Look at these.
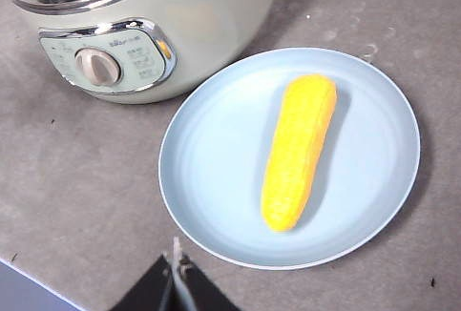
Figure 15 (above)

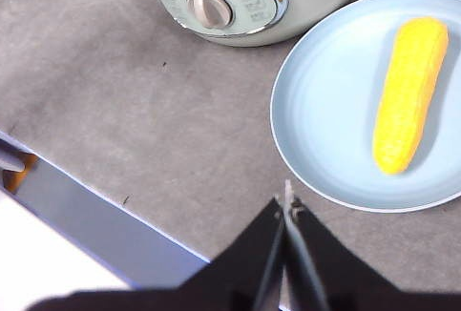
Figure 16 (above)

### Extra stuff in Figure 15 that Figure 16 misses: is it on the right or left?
Right

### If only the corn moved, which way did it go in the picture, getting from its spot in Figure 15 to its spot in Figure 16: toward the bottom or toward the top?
Toward the top

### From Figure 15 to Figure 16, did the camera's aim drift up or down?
Down

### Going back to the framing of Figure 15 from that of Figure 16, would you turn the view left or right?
Right

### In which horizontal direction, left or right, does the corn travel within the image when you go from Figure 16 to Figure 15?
Left

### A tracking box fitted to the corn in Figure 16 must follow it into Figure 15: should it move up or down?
Down

